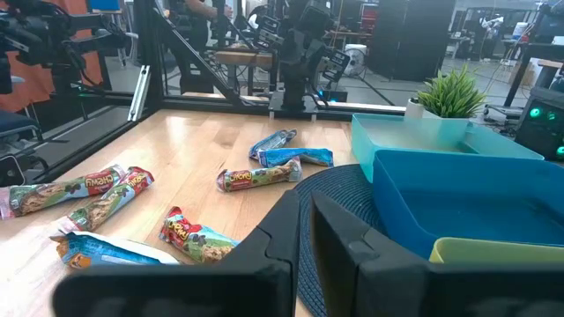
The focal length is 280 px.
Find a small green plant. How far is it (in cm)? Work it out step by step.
Location: (451, 99)
Opposite edges: (438, 76), (463, 117)
Span in pixels = sqrt((463 - 438)^2 + (117 - 76)^2) = 48 px
Physical span ≈ 10.3 cm
Depth = focal length * physical span / span in pixels = 280 * 10.3 / 48 = 60.1 cm
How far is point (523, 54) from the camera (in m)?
4.392
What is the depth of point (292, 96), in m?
0.740
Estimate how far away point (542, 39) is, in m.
4.311
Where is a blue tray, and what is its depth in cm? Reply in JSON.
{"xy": [449, 195], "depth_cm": 43.8}
